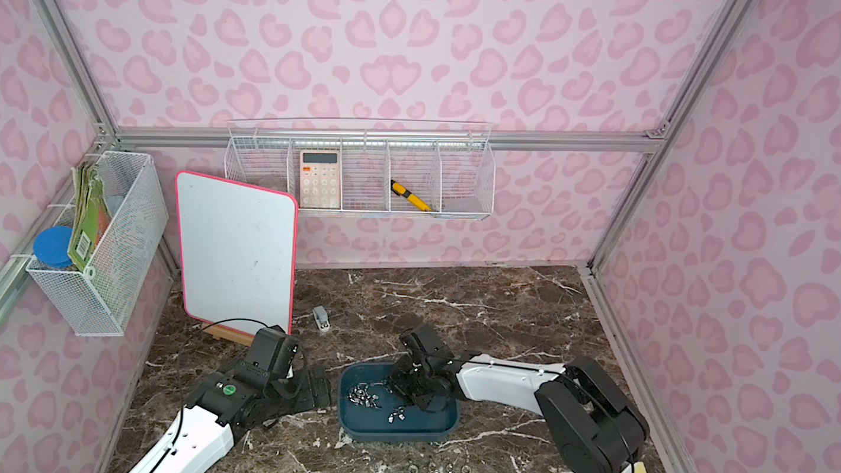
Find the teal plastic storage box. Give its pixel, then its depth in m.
(370, 408), 0.958 m
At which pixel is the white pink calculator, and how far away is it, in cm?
(320, 170), 96.3 cm
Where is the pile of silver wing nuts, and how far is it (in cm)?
(360, 394), 97.0 cm
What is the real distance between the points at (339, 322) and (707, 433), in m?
0.813
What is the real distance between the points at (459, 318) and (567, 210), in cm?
39.8
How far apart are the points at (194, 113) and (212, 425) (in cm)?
72.0
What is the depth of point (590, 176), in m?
1.065
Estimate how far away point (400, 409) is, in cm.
94.3
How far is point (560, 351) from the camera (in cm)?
105.0
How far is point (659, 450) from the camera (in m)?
0.904
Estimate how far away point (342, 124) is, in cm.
97.1
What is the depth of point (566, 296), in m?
1.164
